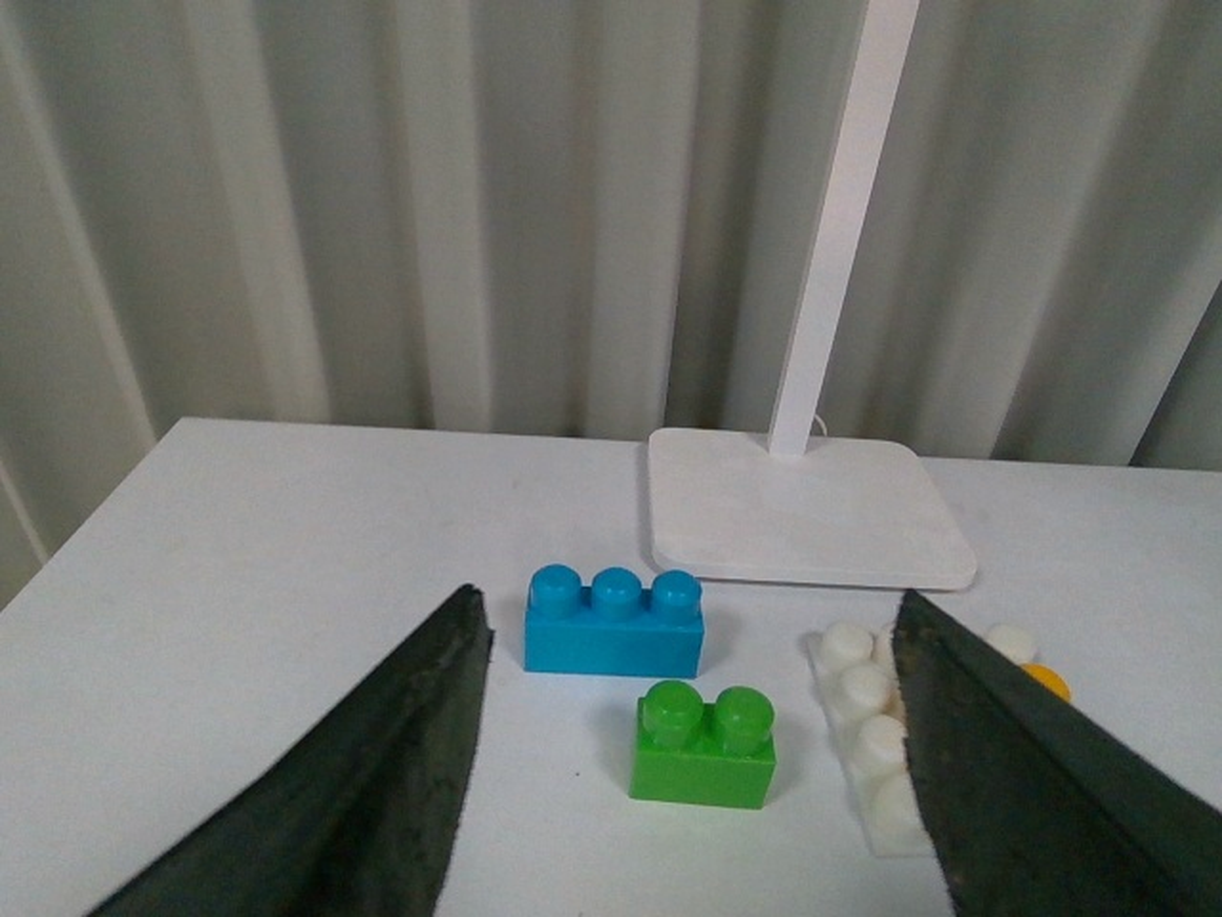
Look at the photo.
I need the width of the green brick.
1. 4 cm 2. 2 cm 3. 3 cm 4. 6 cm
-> 4.
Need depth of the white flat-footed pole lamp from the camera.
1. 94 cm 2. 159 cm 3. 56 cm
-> 3.
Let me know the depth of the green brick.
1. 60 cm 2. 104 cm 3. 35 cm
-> 3.
